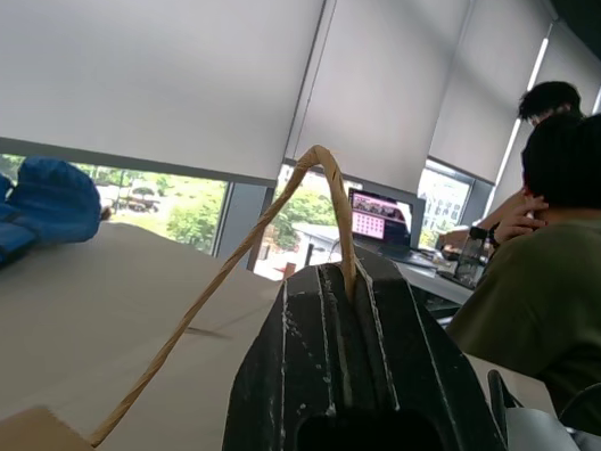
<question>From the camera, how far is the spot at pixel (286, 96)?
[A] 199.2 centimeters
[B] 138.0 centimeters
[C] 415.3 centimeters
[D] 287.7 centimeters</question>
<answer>[B]</answer>
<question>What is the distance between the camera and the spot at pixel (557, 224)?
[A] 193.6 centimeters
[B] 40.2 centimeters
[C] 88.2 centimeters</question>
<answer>[C]</answer>
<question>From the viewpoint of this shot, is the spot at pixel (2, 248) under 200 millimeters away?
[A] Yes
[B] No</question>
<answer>[B]</answer>
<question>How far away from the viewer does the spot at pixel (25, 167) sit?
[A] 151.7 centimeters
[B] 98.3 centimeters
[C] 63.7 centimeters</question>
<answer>[C]</answer>
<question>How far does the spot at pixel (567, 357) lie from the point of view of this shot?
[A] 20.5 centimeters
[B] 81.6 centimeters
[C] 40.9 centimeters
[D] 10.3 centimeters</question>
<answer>[B]</answer>
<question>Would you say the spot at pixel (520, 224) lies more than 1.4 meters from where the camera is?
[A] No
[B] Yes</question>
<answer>[A]</answer>
